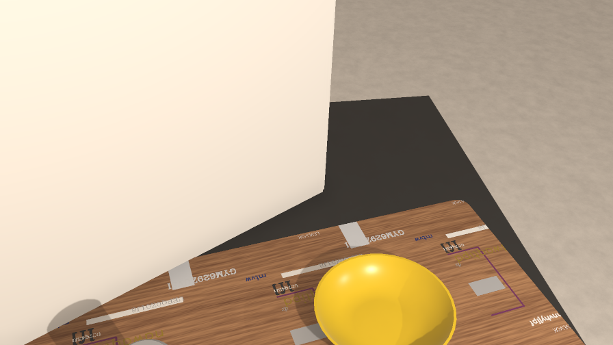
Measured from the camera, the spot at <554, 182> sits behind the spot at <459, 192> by 147.4 cm.
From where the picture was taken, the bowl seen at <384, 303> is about 73.8 cm away.
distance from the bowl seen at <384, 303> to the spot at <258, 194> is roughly 22.0 cm
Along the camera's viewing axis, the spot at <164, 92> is 63.1 cm out.
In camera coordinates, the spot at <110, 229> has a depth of 67.8 cm.
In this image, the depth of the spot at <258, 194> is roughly 81.4 cm.
